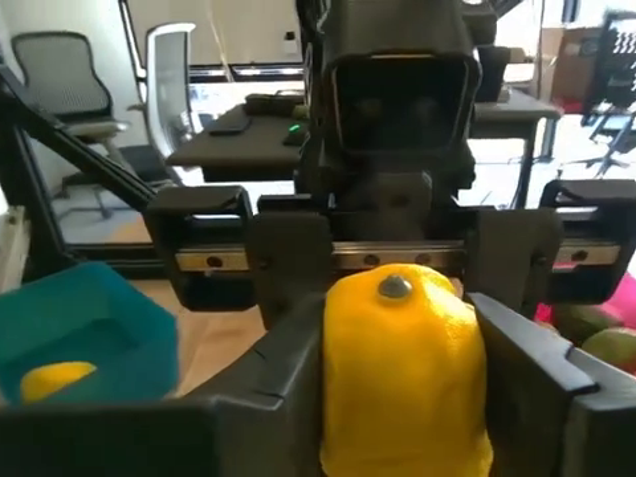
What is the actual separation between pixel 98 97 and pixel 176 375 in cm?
317.7

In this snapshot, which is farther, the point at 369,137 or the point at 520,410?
the point at 369,137

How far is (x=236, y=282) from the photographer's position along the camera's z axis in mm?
189

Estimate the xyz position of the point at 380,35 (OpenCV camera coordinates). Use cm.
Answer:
(2.0, -6.4, 13.4)

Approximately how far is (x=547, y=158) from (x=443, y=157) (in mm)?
3780

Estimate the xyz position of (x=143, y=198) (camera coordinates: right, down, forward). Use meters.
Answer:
(-0.211, -0.050, 0.556)

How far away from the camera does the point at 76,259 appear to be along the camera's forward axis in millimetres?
599

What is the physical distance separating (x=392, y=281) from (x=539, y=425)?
0.123 feet

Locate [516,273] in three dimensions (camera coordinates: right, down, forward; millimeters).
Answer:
(67, 12, 139)

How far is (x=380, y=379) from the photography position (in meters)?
0.080

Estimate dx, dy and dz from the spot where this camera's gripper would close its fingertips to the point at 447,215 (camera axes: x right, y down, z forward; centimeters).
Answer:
(2.6, -2.8, 5.2)

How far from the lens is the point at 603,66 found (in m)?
1.818

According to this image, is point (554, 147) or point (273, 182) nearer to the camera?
point (273, 182)

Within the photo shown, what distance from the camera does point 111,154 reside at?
1.964 m

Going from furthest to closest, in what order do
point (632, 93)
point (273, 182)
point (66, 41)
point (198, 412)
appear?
point (66, 41) > point (632, 93) > point (273, 182) > point (198, 412)

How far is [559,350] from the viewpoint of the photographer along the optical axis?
0.070 metres

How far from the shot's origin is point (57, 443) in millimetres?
38

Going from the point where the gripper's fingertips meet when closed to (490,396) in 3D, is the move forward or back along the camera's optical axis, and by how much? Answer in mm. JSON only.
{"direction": "back", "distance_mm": 17}

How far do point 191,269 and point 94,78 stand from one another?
340.4cm

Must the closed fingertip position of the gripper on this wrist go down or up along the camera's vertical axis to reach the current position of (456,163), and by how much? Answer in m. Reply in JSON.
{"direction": "up", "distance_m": 0.047}

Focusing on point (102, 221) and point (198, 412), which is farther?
point (102, 221)

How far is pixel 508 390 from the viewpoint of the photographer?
3.18 inches

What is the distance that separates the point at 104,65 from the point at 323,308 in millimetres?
3568

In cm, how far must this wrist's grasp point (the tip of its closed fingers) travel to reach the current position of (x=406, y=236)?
6.1

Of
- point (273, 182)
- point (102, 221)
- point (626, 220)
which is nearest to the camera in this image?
point (626, 220)

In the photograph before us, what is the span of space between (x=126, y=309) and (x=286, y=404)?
456 millimetres

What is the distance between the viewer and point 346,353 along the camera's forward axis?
82 millimetres
